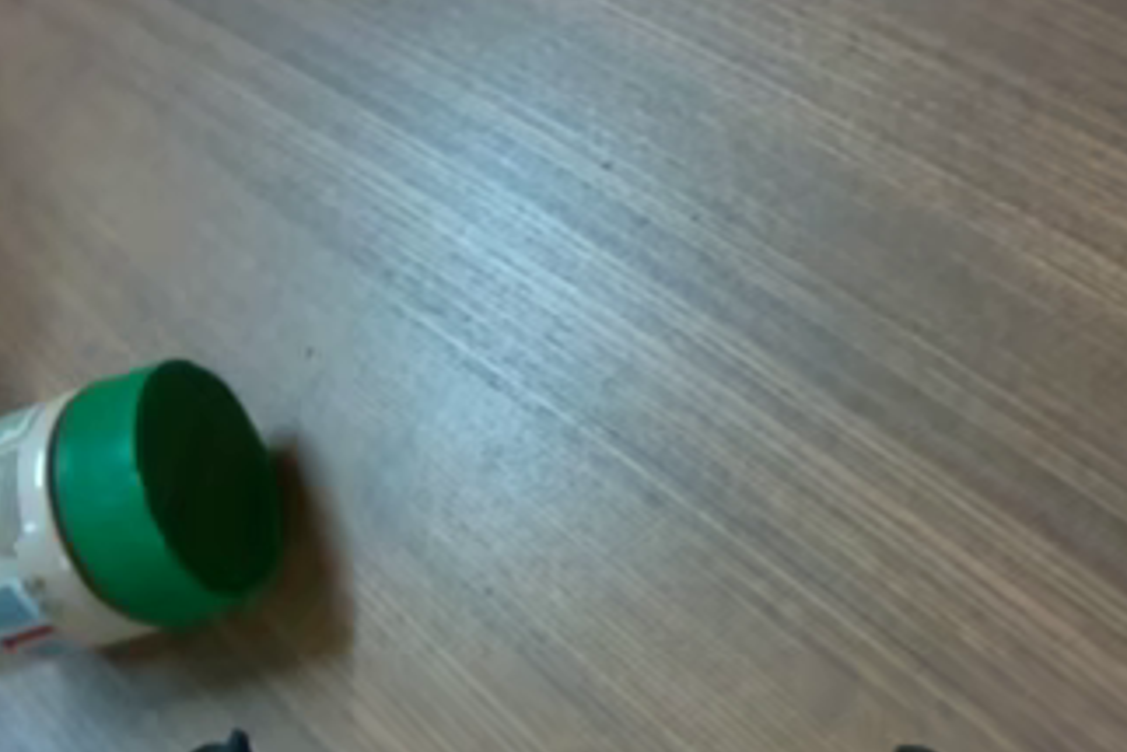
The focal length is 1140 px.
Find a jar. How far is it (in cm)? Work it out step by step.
Position in the image: (75, 526)
Edges: (38, 408), (111, 645)
Apparent span = sqrt((111 - 38)**2 + (645 - 408)**2) = 248 px
True span ~ 6.2 cm
Distance from the camera = focal length * true span / apparent span = 1140 * 6.2 / 248 = 28.5 cm
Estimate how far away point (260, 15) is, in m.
0.384
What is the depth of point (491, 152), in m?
0.338
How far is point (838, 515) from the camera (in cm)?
27.5
